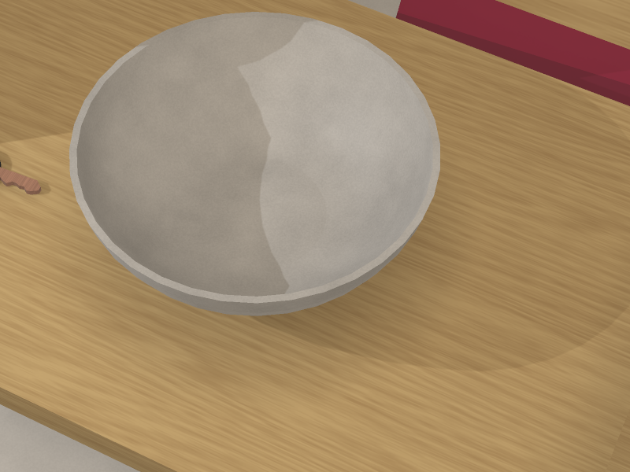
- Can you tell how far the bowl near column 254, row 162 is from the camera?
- 0.66 meters.
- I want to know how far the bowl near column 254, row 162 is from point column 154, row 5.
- 0.11 meters.
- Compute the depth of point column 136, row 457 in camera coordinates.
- 0.59 meters.
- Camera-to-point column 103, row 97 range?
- 0.63 meters.
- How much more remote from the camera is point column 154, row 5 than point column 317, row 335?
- 0.10 meters.
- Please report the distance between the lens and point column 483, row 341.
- 0.61 meters.
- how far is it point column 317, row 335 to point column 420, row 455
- 0.07 meters.
